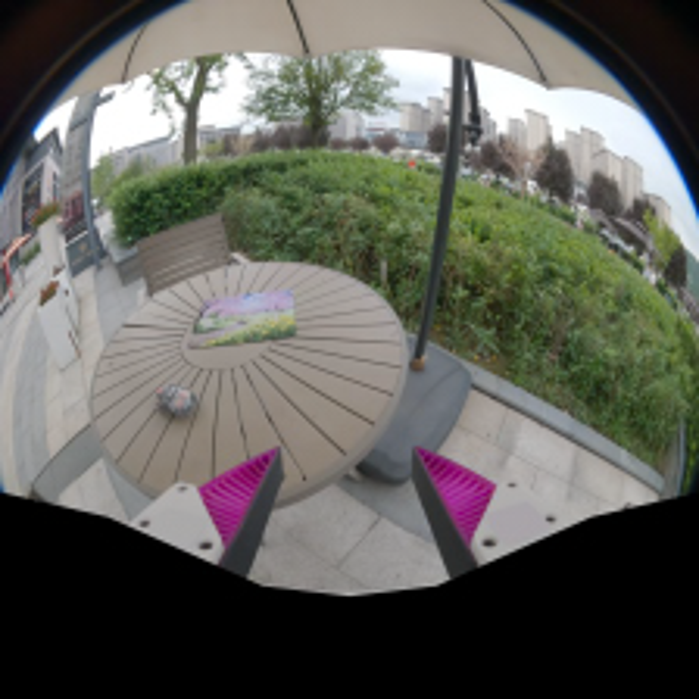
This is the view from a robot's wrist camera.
the mouse seen at column 179, row 397 camera depth:
0.44 meters
measured depth of the surface at column 282, row 129:
4.22 meters
depth reading for the surface at column 441, row 441:
1.28 meters
the surface at column 201, row 407 depth value:
0.46 meters
farther from camera (the mat seen at column 248, row 316 vs the surface at column 410, row 497):
the surface at column 410, row 497
the surface at column 310, row 117 camera depth:
4.17 meters
sensor-to-surface at column 391, row 141 distance:
4.66 meters
the surface at column 254, row 132 z distance from camera:
3.99 meters
